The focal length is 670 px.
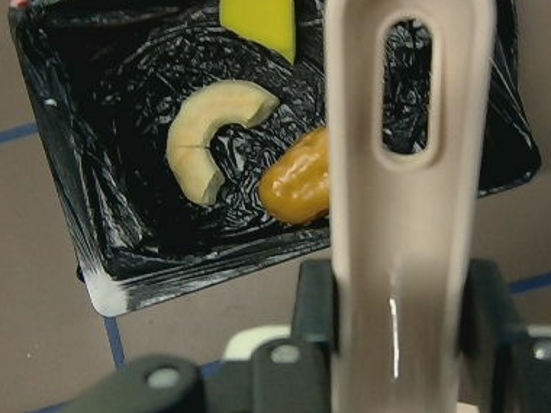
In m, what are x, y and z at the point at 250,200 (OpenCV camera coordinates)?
(-0.018, -0.005, 0.500)

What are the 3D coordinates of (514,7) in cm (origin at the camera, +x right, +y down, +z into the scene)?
(18.7, -15.6, 50.2)

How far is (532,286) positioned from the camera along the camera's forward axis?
50.5 cm

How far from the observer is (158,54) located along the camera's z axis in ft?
1.652

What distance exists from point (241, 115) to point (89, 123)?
0.109 meters

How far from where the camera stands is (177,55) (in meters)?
0.504

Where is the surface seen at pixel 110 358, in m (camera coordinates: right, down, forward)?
(-0.129, 0.119, 0.560)

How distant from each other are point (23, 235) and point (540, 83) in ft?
1.431

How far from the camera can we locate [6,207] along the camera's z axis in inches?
22.95

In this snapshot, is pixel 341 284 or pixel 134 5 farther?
pixel 134 5

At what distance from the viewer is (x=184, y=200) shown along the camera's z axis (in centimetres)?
50.5

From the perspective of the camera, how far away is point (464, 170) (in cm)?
12.9

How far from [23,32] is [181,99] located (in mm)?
115

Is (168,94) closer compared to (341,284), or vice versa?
(341,284)

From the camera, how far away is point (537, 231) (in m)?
0.503

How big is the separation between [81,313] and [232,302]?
123 millimetres

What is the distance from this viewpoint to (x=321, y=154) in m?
0.462

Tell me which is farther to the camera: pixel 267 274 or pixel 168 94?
pixel 267 274

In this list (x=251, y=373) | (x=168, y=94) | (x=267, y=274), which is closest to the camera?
(x=251, y=373)

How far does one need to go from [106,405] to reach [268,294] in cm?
44.5

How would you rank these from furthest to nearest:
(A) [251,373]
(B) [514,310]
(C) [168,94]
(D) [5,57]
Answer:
(D) [5,57] > (C) [168,94] > (B) [514,310] > (A) [251,373]

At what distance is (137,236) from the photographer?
1.612 feet

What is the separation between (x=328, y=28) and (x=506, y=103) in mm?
330
